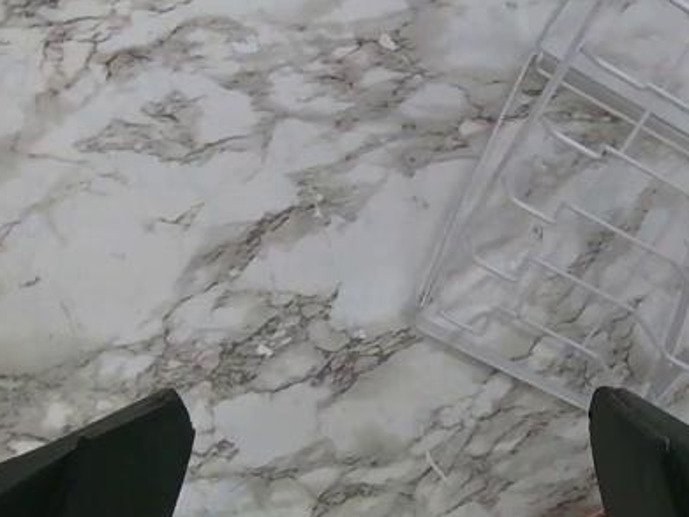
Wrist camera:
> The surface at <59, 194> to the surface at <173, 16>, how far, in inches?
4.8 inches
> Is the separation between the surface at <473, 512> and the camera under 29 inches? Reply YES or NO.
YES
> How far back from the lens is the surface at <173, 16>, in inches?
16.8 inches
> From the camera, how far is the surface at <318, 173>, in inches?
16.5 inches
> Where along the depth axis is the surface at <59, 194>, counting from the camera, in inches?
15.6 inches
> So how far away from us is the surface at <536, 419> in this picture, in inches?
16.0 inches
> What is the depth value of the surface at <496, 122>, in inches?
17.3 inches
